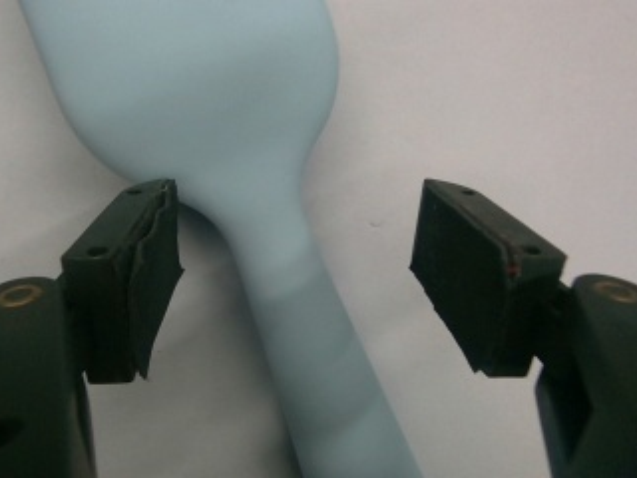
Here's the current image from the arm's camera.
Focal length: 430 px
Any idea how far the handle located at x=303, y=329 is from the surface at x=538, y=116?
Taking depth into account, the handle located at x=303, y=329 and the surface at x=538, y=116 are 12 centimetres apart.
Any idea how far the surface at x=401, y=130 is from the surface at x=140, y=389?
Taking depth into account, the surface at x=401, y=130 and the surface at x=140, y=389 are 12 centimetres apart.
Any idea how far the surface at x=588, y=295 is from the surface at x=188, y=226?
Taking depth into account, the surface at x=588, y=295 and the surface at x=188, y=226 are 10 centimetres apart.
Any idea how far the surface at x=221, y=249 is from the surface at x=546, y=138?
Taking depth into account, the surface at x=221, y=249 and the surface at x=546, y=138 are 12 centimetres apart.
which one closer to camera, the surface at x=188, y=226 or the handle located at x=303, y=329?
Comparing how far the surface at x=188, y=226 and the handle located at x=303, y=329 are from the camera, the nearer is the handle located at x=303, y=329.
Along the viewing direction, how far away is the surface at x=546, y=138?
Looking through the camera, the surface at x=546, y=138 is about 16 centimetres away.
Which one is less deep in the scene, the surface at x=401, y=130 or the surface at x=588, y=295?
Weighing the surface at x=401, y=130 against the surface at x=588, y=295 for camera distance, the nearer is the surface at x=588, y=295.
